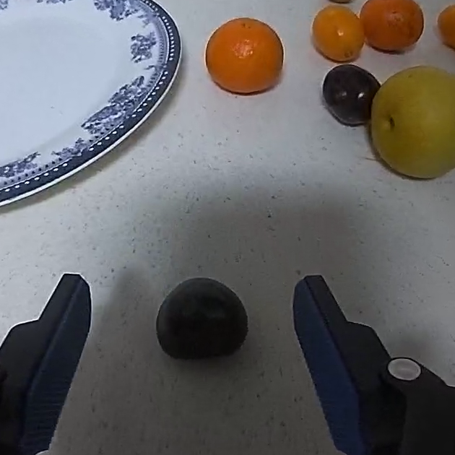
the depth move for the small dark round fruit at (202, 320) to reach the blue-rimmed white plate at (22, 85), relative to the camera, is farther
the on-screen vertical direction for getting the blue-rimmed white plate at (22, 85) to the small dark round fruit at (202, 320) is down
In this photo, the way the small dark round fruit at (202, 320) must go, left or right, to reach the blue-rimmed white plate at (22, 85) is left.
